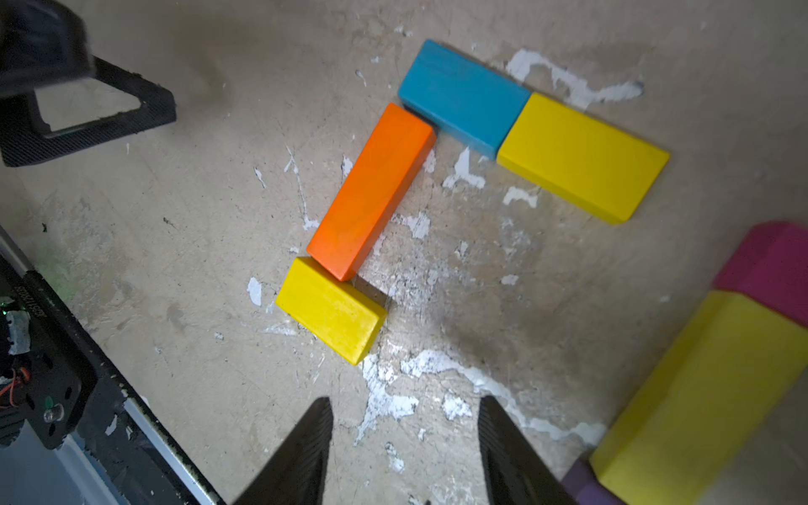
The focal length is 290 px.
- Distance the end effector must still advance to draw even with the short yellow matte corner block seen at x=343, y=318?
- 5.9 cm
- Quick one: is the short yellow matte corner block seen at x=343, y=318 leftward of the tool tip?
- Yep
- Would you say the end effector should go up or down, in its camera view, to point directly at the teal block seen at x=450, y=90?
- Up
- Does the teal block seen at x=450, y=90 sit on the left-hand side of the gripper in this picture?
- Nope
- With 4 cm more along my pointing direction, would I still be short of the teal block seen at x=450, y=90?
- Yep
- tell me up or down in the wrist image to point at the long orange block seen at x=402, y=137
- Up
- What's the approach-axis offset to the long orange block seen at x=402, y=137 from the fingertips?
- 9.3 cm
